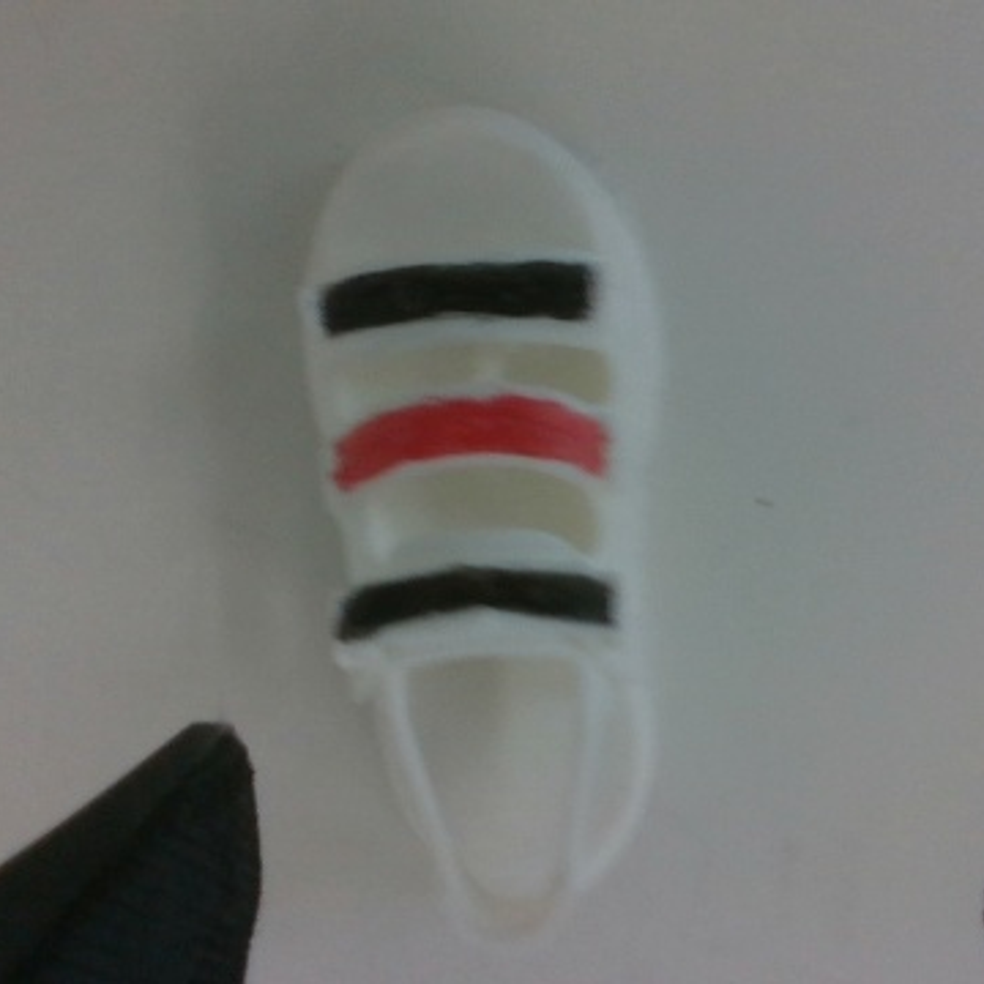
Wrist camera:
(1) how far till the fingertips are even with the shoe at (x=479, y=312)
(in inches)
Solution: Looks like 3.7 in.
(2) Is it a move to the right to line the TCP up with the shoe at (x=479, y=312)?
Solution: No.
